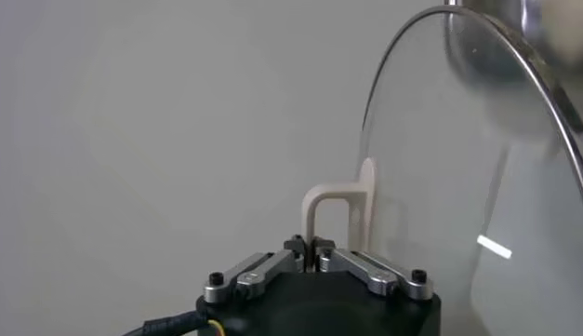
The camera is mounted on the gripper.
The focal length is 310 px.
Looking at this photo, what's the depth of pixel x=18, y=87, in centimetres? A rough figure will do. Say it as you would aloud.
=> Sixty-one centimetres.
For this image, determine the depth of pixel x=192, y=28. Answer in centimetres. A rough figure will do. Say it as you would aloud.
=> Fifty-six centimetres.
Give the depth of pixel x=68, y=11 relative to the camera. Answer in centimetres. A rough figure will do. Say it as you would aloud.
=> Fifty-seven centimetres.
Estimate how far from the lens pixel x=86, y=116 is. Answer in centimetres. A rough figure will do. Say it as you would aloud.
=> Sixty centimetres.
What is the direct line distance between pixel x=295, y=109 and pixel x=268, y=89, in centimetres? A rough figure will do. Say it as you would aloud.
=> Six centimetres.
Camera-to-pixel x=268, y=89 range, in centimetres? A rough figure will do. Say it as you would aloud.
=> Fifty-seven centimetres.
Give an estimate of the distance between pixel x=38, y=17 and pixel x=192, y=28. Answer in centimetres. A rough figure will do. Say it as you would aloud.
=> Thirty-one centimetres.
